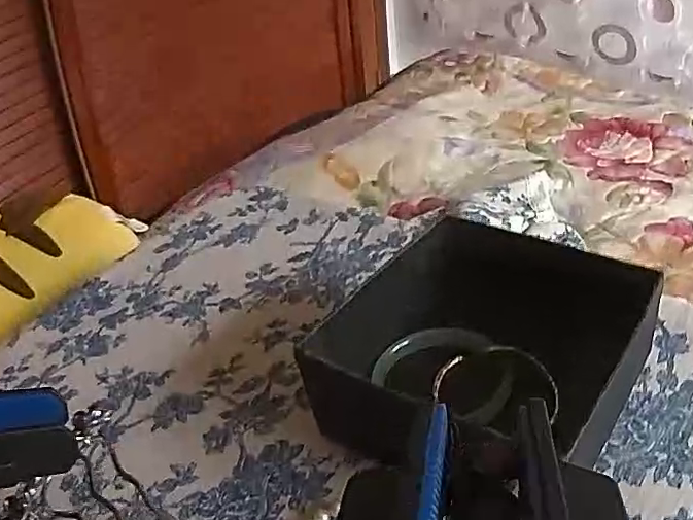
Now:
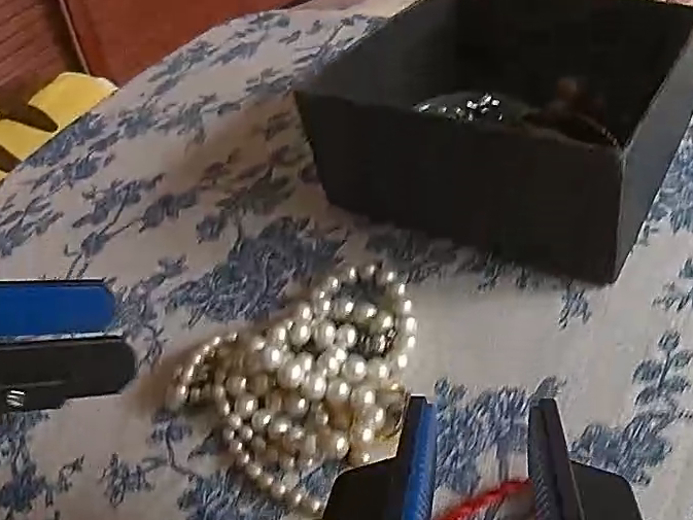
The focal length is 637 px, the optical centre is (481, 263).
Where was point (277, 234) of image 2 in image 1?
[275, 457]
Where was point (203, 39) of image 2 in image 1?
[206, 210]
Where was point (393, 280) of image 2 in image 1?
out of view
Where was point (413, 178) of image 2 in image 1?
[394, 438]
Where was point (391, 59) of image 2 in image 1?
[379, 309]
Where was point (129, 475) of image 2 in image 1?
out of view
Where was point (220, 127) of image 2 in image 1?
[222, 325]
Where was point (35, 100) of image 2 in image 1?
[41, 221]
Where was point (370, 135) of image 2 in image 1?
[358, 400]
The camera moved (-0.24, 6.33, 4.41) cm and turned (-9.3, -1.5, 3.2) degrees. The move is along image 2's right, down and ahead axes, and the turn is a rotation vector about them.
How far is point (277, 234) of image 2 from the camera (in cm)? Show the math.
Match in image 1: (275, 457)
Lens distortion: too large to triangulate
Depth by eye: about 25.5 cm
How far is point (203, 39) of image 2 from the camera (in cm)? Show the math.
Match in image 1: (206, 210)
Lens distortion: too large to triangulate
Depth by eye: about 43.5 cm
